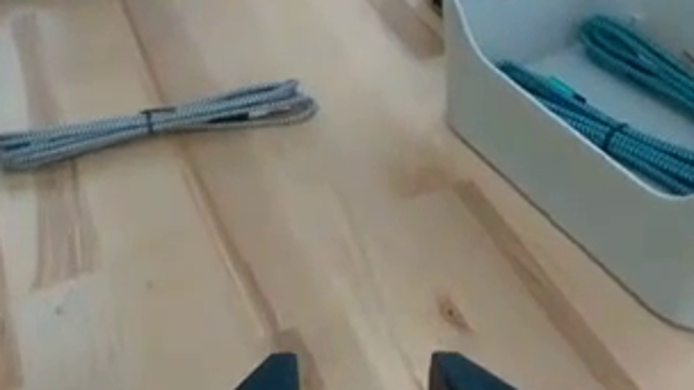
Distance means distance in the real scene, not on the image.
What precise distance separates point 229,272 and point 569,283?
146 millimetres

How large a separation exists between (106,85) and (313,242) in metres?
0.173

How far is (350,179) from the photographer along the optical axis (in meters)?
0.367

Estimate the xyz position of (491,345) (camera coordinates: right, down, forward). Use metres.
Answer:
(0.058, 0.061, 0.297)

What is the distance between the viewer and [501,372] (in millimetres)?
287

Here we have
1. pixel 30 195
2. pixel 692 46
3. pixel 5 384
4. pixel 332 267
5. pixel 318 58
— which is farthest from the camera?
pixel 318 58

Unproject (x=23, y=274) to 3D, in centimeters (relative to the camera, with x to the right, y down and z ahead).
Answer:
(-14.5, 3.6, 32.4)

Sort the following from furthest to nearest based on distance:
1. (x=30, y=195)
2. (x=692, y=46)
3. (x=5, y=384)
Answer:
(x=692, y=46) > (x=30, y=195) > (x=5, y=384)

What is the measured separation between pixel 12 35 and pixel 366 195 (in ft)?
0.860

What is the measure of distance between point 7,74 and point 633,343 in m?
0.366

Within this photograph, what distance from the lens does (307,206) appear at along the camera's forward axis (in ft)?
1.161

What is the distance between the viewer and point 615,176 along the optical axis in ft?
0.962

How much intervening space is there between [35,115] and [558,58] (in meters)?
0.290

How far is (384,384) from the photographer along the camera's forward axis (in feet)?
0.932

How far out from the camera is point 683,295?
0.953ft

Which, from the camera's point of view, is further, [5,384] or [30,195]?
[30,195]

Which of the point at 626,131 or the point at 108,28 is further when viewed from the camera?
the point at 108,28

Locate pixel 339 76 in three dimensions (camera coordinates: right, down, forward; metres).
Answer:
(-0.005, -0.066, 0.427)

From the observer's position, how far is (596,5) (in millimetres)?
420

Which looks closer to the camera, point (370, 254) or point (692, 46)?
point (370, 254)

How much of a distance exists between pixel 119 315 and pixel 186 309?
0.093 ft

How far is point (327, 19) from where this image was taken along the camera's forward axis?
47.0 centimetres

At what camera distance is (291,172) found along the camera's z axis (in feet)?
1.217
